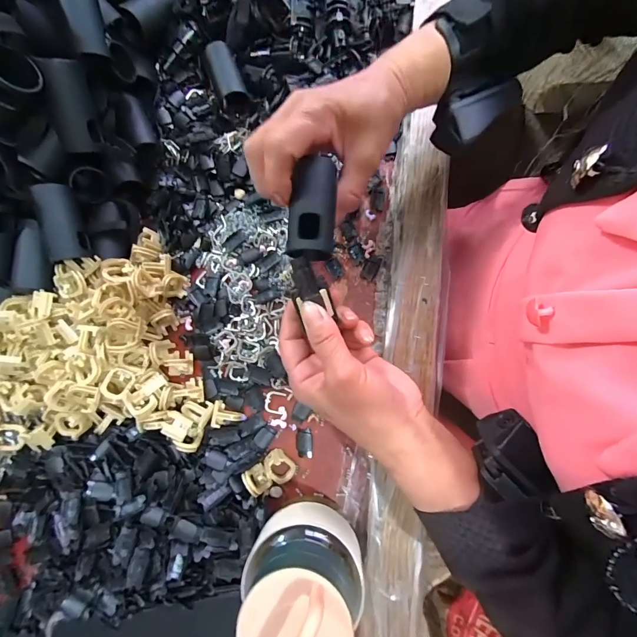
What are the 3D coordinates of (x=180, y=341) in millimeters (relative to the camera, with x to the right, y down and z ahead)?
(-129, 21, 321)

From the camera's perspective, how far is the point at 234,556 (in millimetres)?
265

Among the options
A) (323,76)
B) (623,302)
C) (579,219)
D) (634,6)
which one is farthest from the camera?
(323,76)

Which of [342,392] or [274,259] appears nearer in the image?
[342,392]

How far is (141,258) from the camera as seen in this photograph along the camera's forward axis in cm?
32.8

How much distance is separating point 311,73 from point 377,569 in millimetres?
439

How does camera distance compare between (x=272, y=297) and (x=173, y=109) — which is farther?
(x=173, y=109)

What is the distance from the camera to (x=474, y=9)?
0.220 metres

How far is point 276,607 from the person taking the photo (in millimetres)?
180

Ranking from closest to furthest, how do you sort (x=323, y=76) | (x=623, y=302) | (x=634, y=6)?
(x=623, y=302) < (x=634, y=6) < (x=323, y=76)

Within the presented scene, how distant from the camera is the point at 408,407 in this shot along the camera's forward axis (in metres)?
0.215

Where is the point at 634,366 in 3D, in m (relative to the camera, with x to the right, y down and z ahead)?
(0.129, 0.020, 0.140)

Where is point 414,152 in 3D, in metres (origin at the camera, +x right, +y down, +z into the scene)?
(0.093, -0.159, 0.330)

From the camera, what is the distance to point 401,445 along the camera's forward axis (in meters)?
0.200

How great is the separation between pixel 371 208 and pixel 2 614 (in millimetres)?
467

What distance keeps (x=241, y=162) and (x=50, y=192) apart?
0.159 m

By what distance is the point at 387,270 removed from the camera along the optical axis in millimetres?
318

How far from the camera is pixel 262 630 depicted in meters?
0.178

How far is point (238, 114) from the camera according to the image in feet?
1.134

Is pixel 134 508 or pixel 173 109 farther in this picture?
pixel 173 109

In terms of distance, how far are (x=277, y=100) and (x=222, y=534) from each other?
0.401 m

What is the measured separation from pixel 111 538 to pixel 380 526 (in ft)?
0.673

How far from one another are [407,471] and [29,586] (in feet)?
1.075
